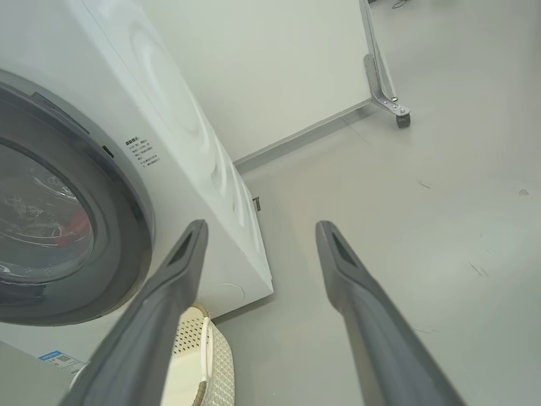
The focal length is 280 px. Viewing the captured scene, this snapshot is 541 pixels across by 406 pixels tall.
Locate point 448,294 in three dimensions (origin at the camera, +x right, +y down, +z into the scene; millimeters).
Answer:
(325, 169, 511)

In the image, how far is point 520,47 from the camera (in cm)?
115.7

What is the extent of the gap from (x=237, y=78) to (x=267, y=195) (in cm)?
42.8

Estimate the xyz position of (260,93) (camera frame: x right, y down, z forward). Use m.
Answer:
(-0.040, -0.399, 1.053)

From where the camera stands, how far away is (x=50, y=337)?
54.8 cm

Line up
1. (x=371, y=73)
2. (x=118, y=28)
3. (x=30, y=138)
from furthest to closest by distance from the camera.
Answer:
(x=371, y=73)
(x=118, y=28)
(x=30, y=138)

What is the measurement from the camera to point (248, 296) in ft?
1.976

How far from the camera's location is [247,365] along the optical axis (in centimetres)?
53.3

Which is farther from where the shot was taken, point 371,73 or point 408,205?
point 371,73

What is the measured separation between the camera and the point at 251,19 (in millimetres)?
925

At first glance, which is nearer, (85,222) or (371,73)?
(85,222)

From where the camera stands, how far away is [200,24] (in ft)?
2.956

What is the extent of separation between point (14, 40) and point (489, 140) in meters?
1.031

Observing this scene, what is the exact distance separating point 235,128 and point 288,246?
555mm

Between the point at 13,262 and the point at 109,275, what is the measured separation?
167mm

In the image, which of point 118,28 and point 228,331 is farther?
point 228,331

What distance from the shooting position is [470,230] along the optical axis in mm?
604

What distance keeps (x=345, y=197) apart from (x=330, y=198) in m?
0.047

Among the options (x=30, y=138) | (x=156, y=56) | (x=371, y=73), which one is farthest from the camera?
(x=371, y=73)

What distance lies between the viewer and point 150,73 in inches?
19.32

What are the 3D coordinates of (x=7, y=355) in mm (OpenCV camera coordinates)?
(-974, 561, 878)

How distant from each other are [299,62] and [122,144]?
0.824 meters

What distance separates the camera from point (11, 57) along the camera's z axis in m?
0.305
